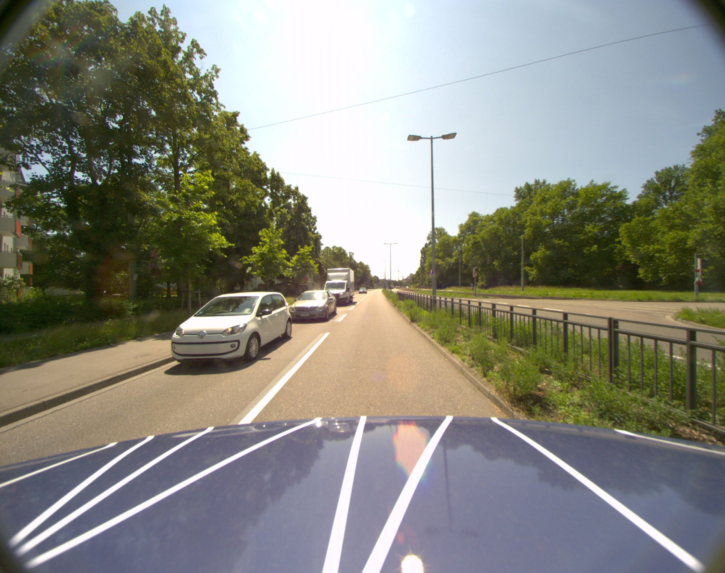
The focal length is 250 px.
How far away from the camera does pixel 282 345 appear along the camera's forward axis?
24.4 ft

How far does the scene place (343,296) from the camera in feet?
67.7

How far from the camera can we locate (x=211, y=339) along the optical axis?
16.3 ft

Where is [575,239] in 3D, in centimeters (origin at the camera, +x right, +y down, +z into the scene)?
(4077, -960, 4909)

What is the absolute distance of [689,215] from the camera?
108 ft

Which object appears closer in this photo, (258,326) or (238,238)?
(258,326)

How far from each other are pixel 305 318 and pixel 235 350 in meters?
6.30

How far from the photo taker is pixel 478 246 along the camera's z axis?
6764cm

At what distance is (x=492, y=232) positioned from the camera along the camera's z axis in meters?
61.4

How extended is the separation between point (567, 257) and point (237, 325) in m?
69.5

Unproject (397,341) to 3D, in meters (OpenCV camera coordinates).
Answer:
(1.02, 1.57, 7.71)

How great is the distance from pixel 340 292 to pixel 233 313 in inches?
548

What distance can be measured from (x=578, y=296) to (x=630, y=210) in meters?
43.7

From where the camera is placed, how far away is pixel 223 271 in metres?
22.6

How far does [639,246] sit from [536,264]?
16381 millimetres

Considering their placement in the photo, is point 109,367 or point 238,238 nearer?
point 109,367

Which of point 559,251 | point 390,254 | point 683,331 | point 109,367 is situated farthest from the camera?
point 559,251

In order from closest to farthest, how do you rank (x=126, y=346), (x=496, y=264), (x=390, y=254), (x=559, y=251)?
(x=126, y=346) → (x=390, y=254) → (x=559, y=251) → (x=496, y=264)

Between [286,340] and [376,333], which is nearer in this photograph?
[286,340]

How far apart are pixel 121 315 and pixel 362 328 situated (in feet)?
36.6

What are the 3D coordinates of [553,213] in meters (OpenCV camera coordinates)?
(39.47, -15.84, 52.87)

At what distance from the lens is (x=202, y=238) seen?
396 inches

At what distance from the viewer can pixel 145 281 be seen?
15.1m
